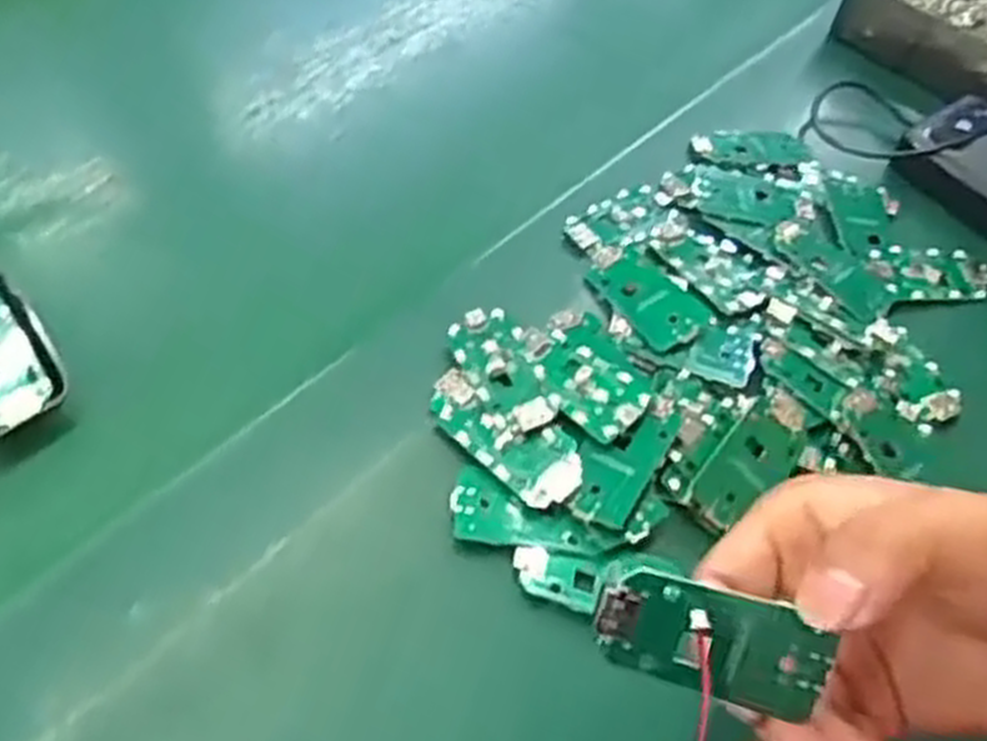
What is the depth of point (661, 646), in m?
0.255
